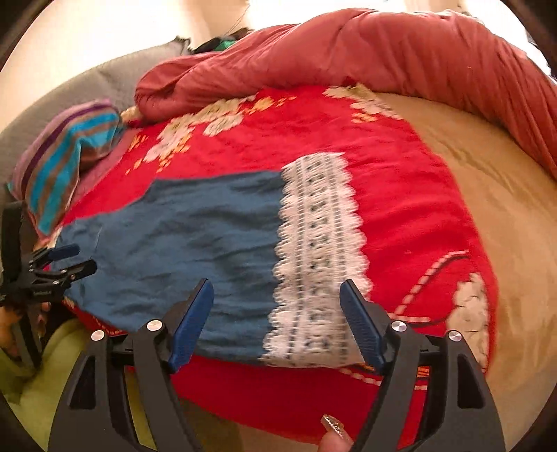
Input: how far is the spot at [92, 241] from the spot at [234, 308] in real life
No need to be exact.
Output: Approx. 311 mm.
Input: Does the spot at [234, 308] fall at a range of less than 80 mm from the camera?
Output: No.
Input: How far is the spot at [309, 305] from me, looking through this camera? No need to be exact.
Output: Approx. 135 mm.
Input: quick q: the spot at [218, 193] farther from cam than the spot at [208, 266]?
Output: Yes.
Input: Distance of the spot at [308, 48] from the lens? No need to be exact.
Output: Approx. 457 mm.
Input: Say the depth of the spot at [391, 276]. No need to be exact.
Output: Approx. 137 mm.
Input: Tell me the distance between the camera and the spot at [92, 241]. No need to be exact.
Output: Approx. 268 mm.
